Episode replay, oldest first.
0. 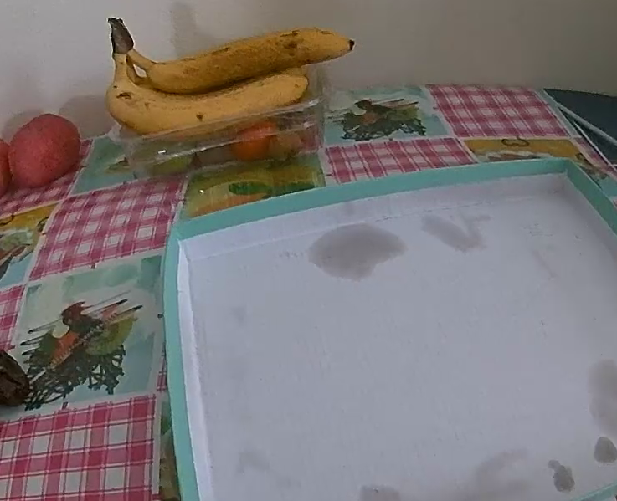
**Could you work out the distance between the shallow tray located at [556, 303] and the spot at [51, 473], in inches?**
12.3

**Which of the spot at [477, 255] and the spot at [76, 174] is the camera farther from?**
spot at [76, 174]

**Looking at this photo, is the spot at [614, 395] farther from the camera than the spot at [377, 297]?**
no

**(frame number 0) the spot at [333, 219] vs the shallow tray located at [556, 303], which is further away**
spot at [333, 219]

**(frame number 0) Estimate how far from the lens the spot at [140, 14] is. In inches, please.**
19.5

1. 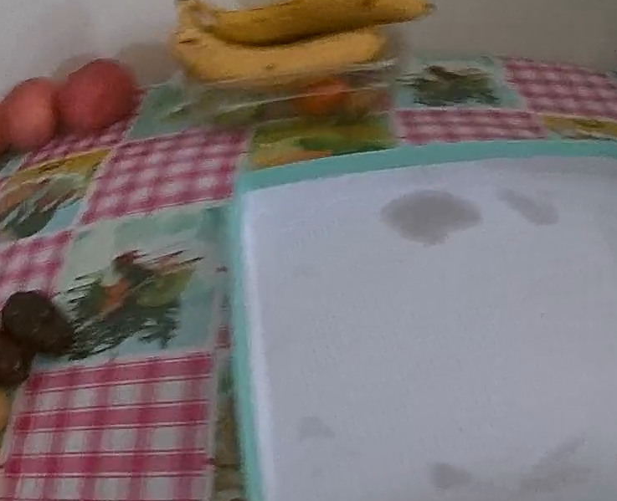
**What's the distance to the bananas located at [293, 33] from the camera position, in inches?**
16.4

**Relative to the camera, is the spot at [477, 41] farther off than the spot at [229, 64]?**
yes

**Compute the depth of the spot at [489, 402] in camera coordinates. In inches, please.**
8.8

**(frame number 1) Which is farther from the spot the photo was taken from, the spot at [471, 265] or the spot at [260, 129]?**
spot at [260, 129]

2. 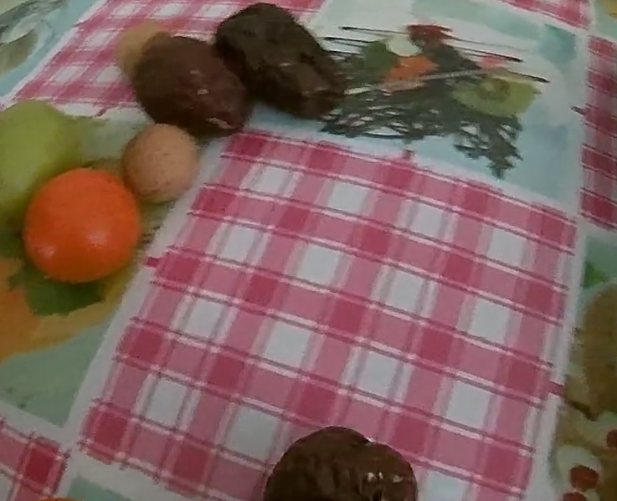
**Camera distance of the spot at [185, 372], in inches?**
5.5

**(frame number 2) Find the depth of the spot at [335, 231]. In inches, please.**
6.3

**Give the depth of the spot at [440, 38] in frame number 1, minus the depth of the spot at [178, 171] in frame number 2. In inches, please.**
13.9

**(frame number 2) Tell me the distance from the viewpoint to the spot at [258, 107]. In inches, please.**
7.6

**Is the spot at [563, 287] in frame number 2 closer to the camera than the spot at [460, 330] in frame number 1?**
yes

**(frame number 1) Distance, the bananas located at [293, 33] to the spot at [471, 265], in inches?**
10.2

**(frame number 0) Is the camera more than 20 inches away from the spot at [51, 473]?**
no

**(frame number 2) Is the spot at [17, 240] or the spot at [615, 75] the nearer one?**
spot at [17, 240]

